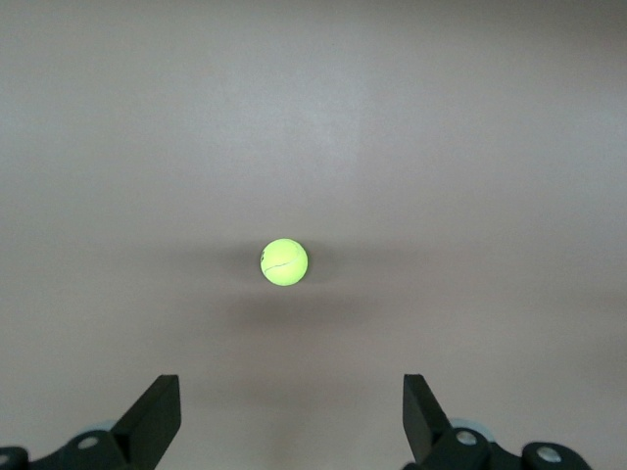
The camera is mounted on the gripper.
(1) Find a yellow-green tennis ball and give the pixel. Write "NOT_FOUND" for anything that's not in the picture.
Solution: [284, 262]
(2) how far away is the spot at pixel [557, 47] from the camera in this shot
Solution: 52.6 cm
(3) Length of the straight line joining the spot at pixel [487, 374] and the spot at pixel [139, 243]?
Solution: 57.0 cm
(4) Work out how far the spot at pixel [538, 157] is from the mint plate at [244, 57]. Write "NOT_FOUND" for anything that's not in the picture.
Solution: NOT_FOUND
